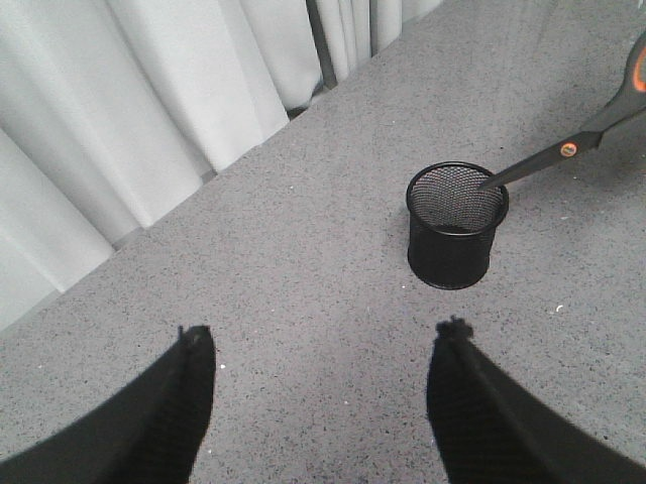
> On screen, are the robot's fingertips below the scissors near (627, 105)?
yes
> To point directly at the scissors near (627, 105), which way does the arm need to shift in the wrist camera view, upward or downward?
up
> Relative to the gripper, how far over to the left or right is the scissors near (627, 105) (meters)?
right 0.210 m
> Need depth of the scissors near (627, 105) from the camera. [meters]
0.342 m
